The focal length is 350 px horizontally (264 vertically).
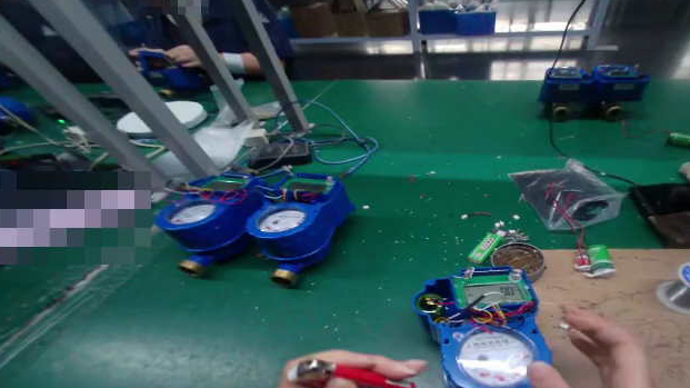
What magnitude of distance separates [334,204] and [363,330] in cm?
21.7

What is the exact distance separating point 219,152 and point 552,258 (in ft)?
2.454

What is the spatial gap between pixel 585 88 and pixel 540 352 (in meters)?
0.783

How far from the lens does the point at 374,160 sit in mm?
746

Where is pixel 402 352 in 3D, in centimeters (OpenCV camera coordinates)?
(5.8, 22.4, 33.6)

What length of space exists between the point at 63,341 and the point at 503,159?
753 millimetres

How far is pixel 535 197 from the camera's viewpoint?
505mm

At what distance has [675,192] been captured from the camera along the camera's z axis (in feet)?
1.290

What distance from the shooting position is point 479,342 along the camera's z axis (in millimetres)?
246

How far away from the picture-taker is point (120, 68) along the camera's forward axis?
552mm

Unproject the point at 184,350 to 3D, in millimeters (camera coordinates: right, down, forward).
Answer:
(-185, 243, 425)

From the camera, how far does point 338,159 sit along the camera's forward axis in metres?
0.778

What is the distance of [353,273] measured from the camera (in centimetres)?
47.2

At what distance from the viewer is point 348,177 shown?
70.3 cm

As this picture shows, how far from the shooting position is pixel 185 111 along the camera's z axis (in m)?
1.153

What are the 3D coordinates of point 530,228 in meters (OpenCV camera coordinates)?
(0.273, 0.063, 0.464)

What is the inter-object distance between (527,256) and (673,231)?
8.43 inches

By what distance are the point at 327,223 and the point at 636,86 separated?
0.761m
